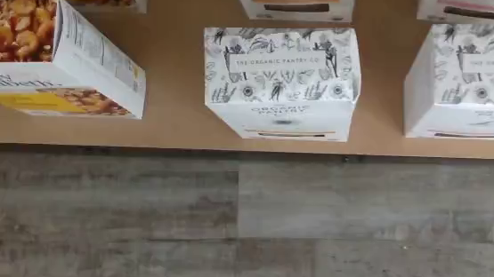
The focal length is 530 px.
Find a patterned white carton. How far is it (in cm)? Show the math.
Location: (286, 84)
Endpoints: (205, 84), (359, 85)
Span in the image = sqrt((359 - 205)^2 + (85 - 84)^2) = 154 px
Physical span: about 12.2 cm
Distance from the camera = focal length * physical span / span in the image = 530 * 12.2 / 154 = 42.0 cm
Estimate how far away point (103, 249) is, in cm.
67.8
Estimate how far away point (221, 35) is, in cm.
43.1
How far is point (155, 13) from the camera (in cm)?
63.4
